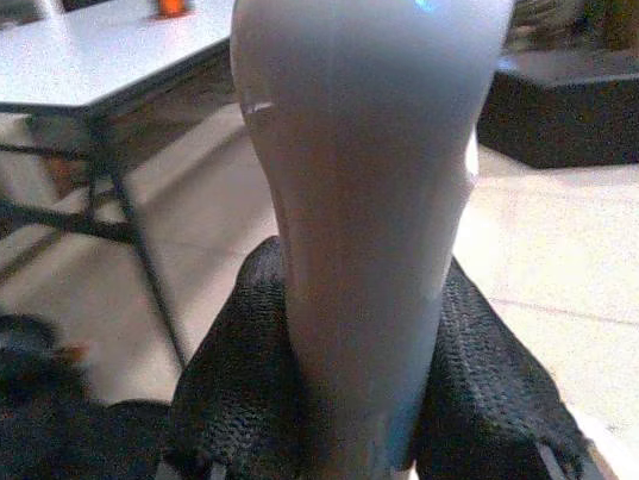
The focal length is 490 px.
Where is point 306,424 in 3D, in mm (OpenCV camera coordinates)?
(-2, 25, 67)

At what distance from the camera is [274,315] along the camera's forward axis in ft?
0.22

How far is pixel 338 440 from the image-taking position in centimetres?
6.5

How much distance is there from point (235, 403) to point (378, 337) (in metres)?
0.02

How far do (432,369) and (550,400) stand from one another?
0.01 meters

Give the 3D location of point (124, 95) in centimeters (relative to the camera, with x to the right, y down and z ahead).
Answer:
(-22.5, -16.6, 55.0)

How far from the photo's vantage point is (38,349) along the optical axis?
2.884ft

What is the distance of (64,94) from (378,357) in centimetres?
59.0

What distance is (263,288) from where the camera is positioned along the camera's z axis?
2.67 inches

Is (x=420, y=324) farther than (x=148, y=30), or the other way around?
(x=148, y=30)

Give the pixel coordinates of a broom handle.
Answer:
(370, 157)

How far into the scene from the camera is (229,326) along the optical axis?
65 mm

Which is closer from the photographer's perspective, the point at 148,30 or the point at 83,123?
the point at 83,123

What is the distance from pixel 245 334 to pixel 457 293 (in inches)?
1.20

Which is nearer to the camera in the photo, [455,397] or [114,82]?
[455,397]

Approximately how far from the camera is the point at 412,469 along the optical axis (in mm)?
72

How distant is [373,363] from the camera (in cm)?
6.1

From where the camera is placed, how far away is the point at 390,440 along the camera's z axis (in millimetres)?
64
